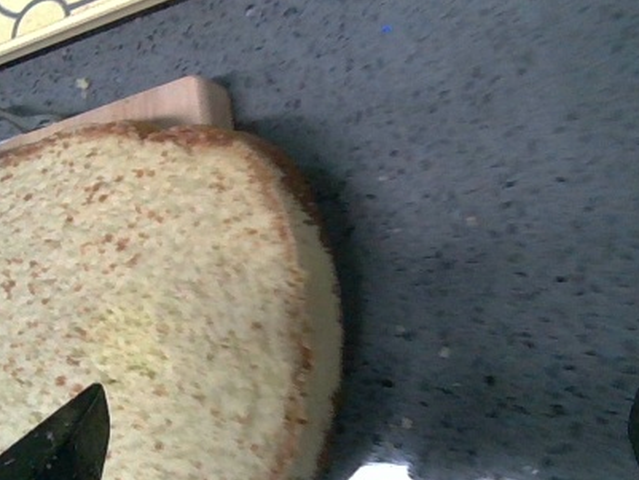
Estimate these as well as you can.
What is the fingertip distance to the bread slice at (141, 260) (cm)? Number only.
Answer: 7.5
